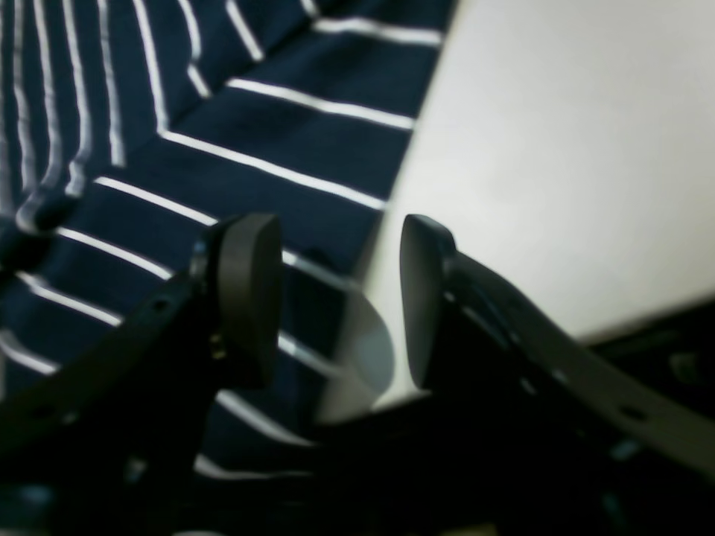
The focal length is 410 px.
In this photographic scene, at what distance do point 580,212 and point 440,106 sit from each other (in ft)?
0.191

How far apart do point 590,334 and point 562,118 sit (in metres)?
0.064

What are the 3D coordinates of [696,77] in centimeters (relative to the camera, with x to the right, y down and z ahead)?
(9.2, -5.2, 10.9)

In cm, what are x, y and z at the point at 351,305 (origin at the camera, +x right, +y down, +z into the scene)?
(-0.2, 1.2, 13.2)

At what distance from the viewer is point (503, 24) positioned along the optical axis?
134 millimetres

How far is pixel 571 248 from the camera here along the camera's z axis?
0.115 m

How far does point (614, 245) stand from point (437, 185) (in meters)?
0.054

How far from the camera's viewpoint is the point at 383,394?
12.3 cm

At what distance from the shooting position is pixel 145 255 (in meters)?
0.171

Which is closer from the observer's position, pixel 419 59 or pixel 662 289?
pixel 662 289

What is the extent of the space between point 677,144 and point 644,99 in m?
0.016

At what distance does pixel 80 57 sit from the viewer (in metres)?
0.218

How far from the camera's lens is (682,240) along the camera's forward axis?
0.343 feet

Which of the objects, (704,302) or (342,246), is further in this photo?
(342,246)

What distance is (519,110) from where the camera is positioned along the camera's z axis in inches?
5.02

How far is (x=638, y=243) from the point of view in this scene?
0.109 meters

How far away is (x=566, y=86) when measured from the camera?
0.123m

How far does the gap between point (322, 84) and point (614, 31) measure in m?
0.098

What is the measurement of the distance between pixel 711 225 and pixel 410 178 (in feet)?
0.275

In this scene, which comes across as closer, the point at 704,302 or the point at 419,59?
the point at 704,302

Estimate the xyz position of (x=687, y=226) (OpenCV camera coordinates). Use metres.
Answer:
(0.086, -0.011, 0.105)
